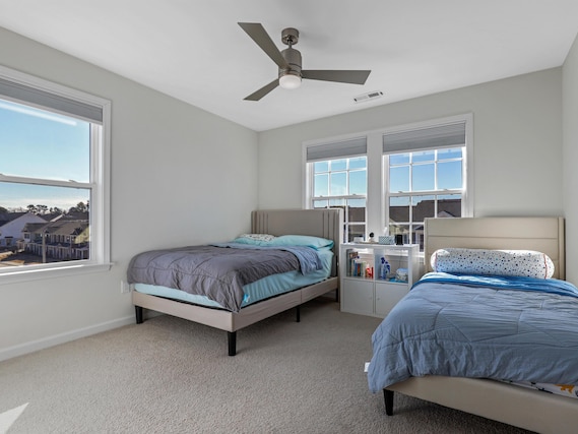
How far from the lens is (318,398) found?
197cm

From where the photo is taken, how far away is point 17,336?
8.38 ft

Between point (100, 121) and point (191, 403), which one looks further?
point (100, 121)

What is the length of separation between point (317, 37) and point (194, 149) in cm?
225

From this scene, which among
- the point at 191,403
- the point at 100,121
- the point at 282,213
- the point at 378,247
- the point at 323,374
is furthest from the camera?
the point at 282,213

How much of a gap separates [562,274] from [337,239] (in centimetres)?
234

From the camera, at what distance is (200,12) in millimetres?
2299

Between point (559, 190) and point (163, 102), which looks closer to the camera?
point (559, 190)

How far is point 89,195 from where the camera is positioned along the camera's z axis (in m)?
3.15

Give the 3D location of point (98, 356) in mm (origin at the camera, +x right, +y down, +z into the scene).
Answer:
(-1548, 1127, 2543)

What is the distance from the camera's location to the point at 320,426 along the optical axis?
1.71m

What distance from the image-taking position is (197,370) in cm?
233

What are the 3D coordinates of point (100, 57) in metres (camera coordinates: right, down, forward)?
(-1.77, -1.49, 2.93)

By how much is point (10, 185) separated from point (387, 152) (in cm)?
395

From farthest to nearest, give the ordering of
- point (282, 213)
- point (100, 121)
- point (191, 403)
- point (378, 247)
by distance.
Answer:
point (282, 213) > point (378, 247) > point (100, 121) > point (191, 403)

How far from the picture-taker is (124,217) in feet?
10.9

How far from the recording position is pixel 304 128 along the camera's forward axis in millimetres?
4832

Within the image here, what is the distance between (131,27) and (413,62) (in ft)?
8.13

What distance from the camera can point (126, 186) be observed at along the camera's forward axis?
3.36 metres

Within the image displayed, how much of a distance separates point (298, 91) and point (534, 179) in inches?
105

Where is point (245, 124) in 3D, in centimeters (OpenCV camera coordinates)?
(-68, -144, 493)

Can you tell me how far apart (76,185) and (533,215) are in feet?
14.9
